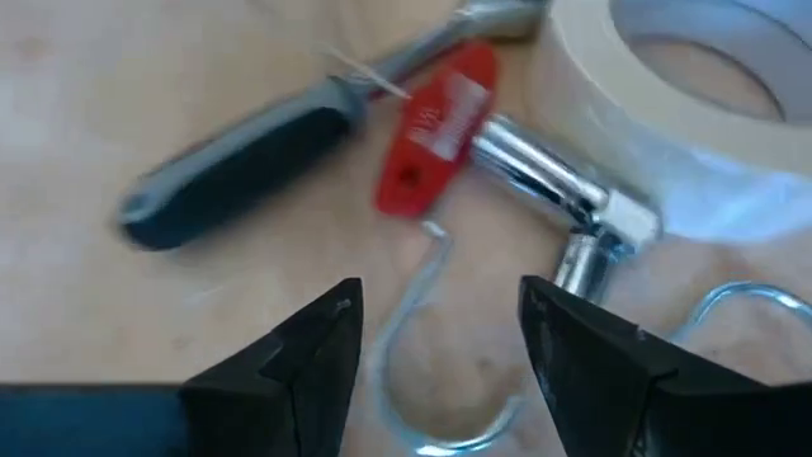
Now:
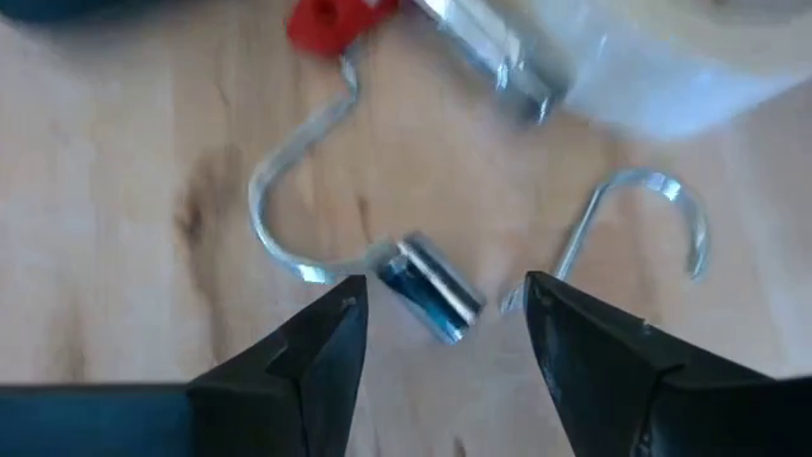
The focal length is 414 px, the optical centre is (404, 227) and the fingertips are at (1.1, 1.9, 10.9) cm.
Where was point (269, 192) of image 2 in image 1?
[388, 367]
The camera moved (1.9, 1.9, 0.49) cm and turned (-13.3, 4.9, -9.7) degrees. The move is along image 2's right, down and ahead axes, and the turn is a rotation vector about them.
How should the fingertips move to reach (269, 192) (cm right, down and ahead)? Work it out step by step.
In image 1: (388, 367)
Lens distortion: small
Corrected for the turn = (388, 367) rotated by (13.3, -4.9, 9.7) degrees = (339, 260)
Parallax in x = 339 - 269 = 70 px
Pixels from centre = 339 - 404 = -65 px
Depth = (focal length · move right - pixels from centre · move ahead) / parallax = (414 · 1.9 - (-65) · 0.49) / 70 = (786.6 - (-31.85)) / 70 = 818.45 / 70 = 11.7 cm
Right of the camera = (x - centre x) · depth / focal length = (269 - 404) · 11.7 / 414 = -3.8 cm
Down from the camera = (y - centre y) · depth / focal length = (192 - 227) · 11.7 / 414 = -1.0 cm
Offset = (right, down, depth) - fingertips = (-3.8, -1.0, 11.7) - (1.1, 1.9, 10.9) = (-4.9, -2.9, 0.8) cm
Is that point where the fingertips would close? no
